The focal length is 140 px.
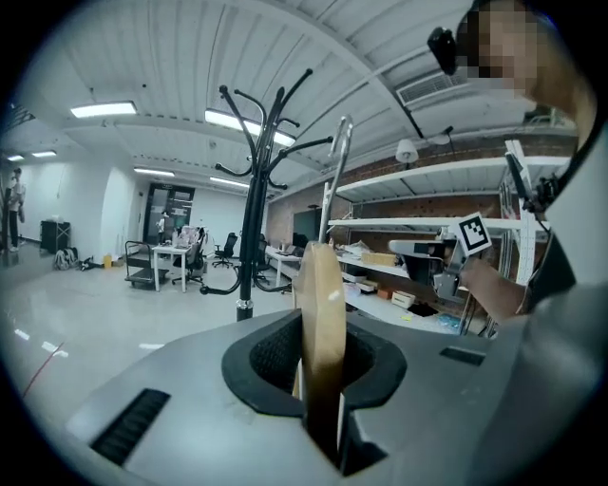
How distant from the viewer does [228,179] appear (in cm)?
353.4

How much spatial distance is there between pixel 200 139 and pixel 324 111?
7.872 feet

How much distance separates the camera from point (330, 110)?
1.496 metres

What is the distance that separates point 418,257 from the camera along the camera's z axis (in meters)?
0.249

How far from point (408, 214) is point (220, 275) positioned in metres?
4.128

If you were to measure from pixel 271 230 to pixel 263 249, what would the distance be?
1951 mm

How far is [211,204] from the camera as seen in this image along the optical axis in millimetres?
4750

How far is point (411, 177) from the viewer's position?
3.537ft

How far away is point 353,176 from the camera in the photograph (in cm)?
236.8

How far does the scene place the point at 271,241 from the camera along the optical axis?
16.952ft

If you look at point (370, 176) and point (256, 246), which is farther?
point (370, 176)

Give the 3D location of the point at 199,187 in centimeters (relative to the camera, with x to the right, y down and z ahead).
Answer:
(-396.5, -200.3, 444.7)

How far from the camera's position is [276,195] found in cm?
515.7

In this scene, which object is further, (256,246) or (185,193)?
(185,193)

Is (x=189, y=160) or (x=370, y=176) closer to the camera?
(x=370, y=176)

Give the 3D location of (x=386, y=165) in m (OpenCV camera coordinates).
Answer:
(1.223, -1.145, 1.857)

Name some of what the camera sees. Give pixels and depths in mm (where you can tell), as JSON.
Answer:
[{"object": "coat rack", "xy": [252, 242], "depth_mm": 369}, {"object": "wooden clothes hanger", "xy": [322, 304]}]

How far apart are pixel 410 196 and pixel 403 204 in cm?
14.8
